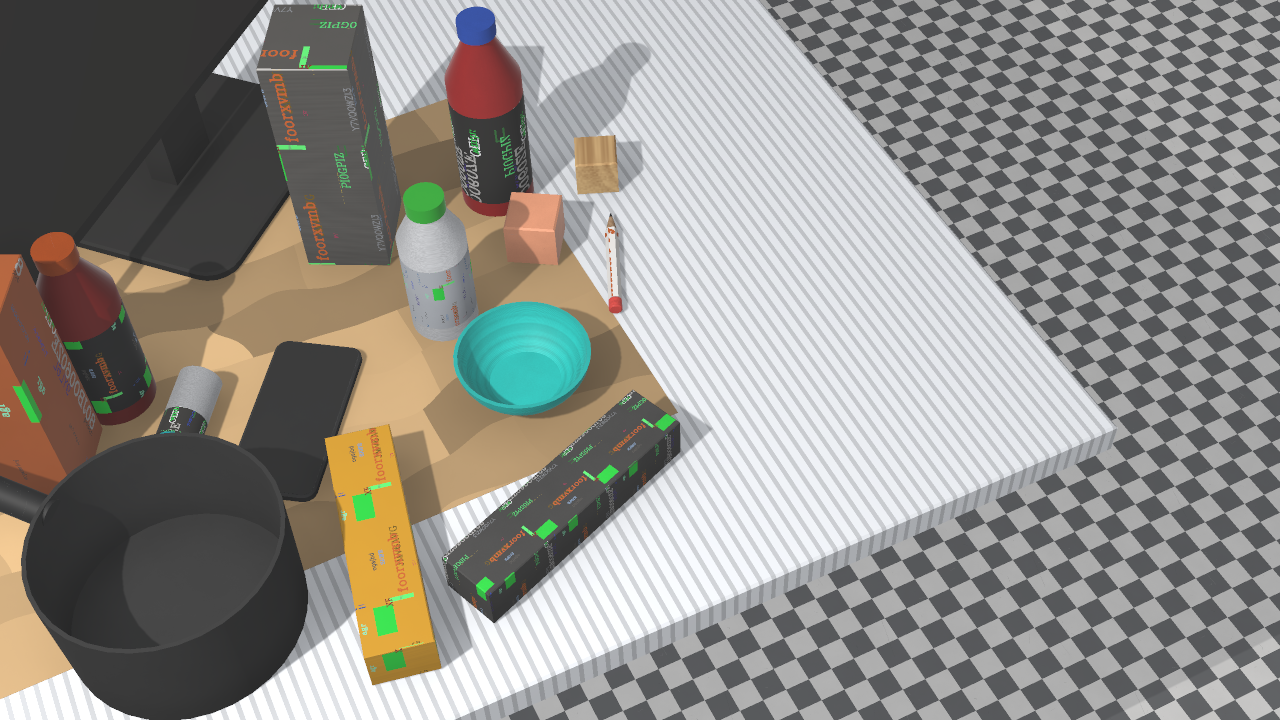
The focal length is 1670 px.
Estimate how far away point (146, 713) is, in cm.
110.1
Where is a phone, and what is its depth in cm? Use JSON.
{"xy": [300, 413], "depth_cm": 125.6}
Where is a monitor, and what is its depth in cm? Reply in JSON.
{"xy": [123, 112], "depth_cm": 129.0}
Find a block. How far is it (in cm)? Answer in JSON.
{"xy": [534, 228], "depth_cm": 132.4}
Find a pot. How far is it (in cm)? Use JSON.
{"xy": [164, 573], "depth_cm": 117.5}
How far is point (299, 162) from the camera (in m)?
1.272
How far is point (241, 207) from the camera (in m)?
1.392
